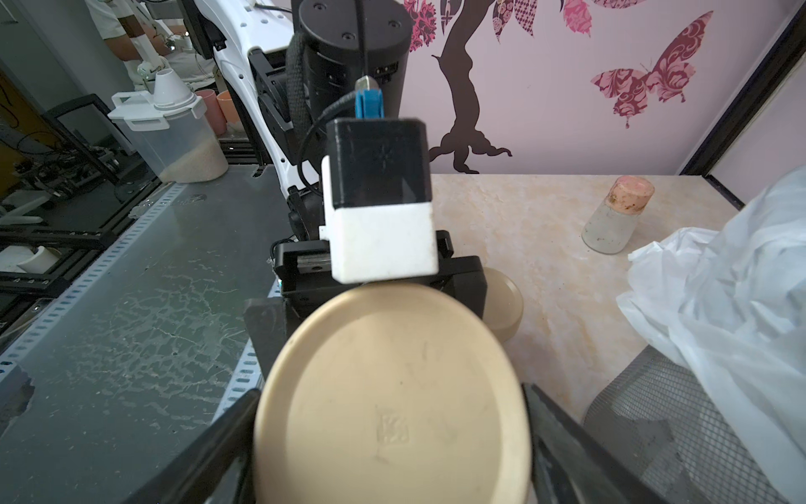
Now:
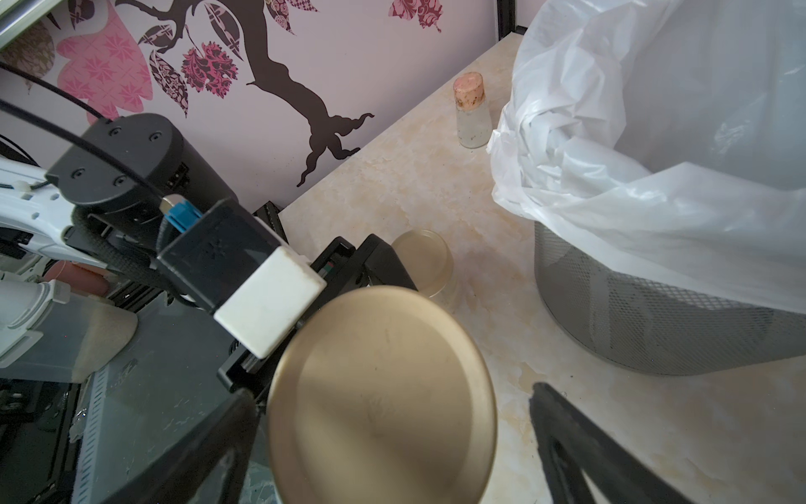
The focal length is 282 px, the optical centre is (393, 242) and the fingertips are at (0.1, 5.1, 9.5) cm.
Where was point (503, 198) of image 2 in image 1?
[638, 309]
